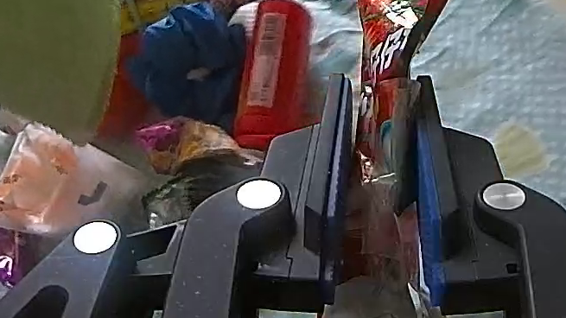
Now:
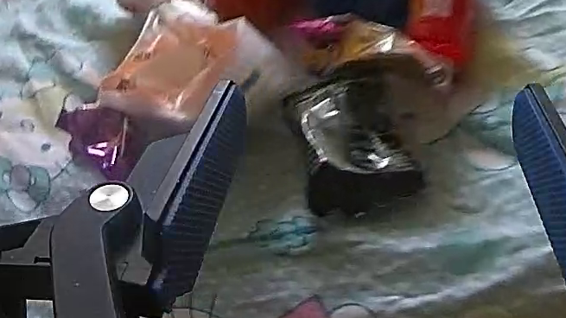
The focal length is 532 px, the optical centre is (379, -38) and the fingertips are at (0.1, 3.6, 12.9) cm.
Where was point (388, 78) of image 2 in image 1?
[224, 170]
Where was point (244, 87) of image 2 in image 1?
[94, 199]
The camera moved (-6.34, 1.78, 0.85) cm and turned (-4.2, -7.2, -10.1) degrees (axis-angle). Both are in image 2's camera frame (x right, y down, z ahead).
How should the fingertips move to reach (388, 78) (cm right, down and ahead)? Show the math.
Same point in image 1: (224, 170)
Lens distortion: too large to triangulate
Depth by eye ≈ 25.1 cm
Right of the camera = (x − centre x) × depth / focal length = (388 − 379) × 25.1 / 532 = 0.4 cm
Down from the camera = (y − centre y) × depth / focal length = (78 − (-38)) × 25.1 / 532 = 5.5 cm
Offset = (right, down, depth) − fingertips = (0.4, 5.5, 25.1) − (0.1, 3.6, 12.9) = (0.3, 1.9, 12.2) cm
Would closing now pinch that exact spot? no
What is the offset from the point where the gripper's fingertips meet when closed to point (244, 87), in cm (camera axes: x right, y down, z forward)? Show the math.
Same point in image 1: (94, 199)
Lens distortion: too large to triangulate
Depth by eye ≈ 21.7 cm
Right of the camera ≈ -5.8 cm
Down from the camera ≈ 5.3 cm
Offset = (right, down, depth) − fingertips = (-5.8, 5.3, 21.7) − (0.1, 3.6, 12.9) = (-5.9, 1.7, 8.8) cm
Would closing now pinch that exact spot? no
